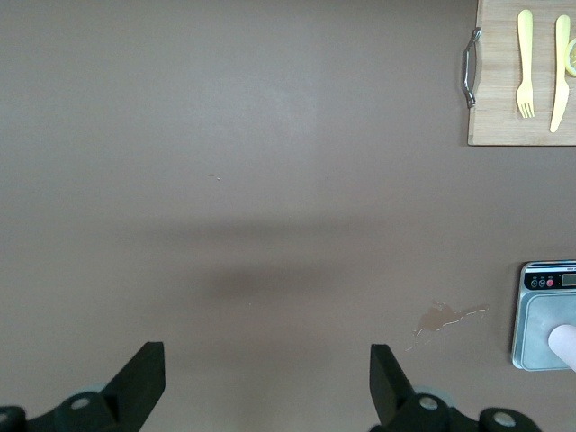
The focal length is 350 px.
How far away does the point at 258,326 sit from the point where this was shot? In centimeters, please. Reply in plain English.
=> The range from the camera to the point at 258,326 is 59.9 centimeters.
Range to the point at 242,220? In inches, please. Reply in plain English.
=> From the lens, the point at 242,220 is about 22.2 inches away.
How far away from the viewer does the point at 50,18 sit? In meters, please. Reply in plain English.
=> From the viewpoint of this photo, the point at 50,18 is 0.488 meters away.
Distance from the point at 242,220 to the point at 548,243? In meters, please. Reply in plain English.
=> The actual distance between the point at 548,243 and the point at 242,220 is close to 0.540 meters.
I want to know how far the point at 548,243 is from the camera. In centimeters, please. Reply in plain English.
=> The point at 548,243 lies at roughly 61.4 centimeters from the camera.
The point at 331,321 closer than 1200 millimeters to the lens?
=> Yep.
